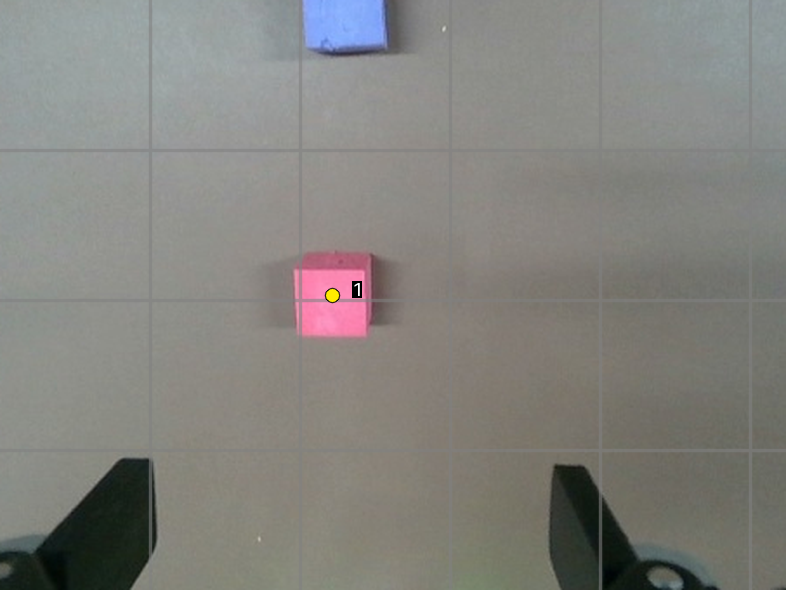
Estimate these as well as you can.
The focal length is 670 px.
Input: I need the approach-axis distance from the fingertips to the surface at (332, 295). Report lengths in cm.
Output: Looks like 39.8 cm.
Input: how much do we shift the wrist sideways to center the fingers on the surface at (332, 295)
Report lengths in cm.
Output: Roughly 4.3 cm to the left for the surface at (332, 295).
